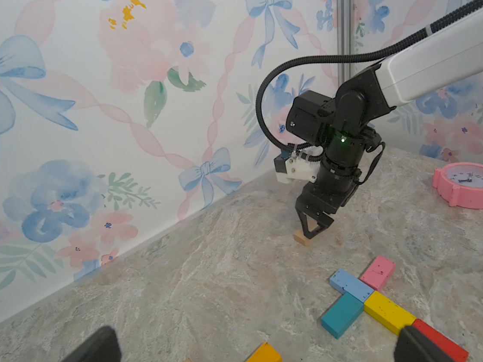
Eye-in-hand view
(1) Say whether the light-blue block at pixel x=349, y=284 is less than 40 inches from the pincer tips. Format: JSON
Solution: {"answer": true}
(2) Would a 10 inches advance of the TCP along its approach vector fall short of the teal block at pixel x=343, y=313? Format: JSON
Solution: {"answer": false}
(3) The short yellow block at pixel x=395, y=318: nearer than 6.4 inches to the end effector's fingertips? Format: JSON
Solution: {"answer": false}
(4) Give the lateral move that would center the gripper on the teal block at pixel x=343, y=313. Use inches. Format: JSON Count right as positive.
Solution: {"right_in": 4.6}
